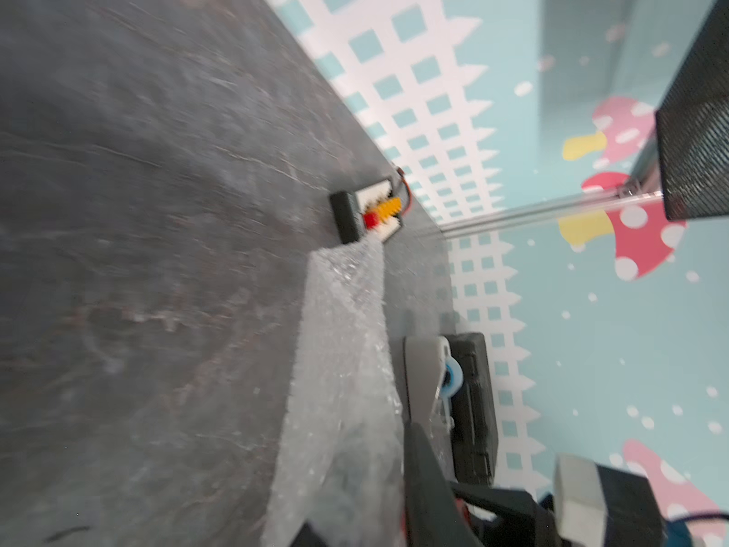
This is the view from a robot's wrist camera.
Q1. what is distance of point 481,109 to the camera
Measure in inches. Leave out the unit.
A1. 17.0

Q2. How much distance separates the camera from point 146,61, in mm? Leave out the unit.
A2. 146

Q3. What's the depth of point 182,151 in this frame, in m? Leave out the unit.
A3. 0.158

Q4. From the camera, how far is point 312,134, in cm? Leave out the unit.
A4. 26.8

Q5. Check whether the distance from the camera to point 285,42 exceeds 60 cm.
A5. no

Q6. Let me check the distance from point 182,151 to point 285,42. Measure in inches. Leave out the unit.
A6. 6.0

